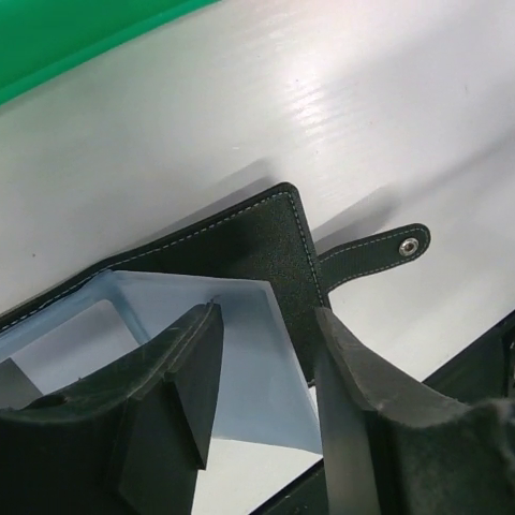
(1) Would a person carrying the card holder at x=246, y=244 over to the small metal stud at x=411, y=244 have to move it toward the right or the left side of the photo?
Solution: right
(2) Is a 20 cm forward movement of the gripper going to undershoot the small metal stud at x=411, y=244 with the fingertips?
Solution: no
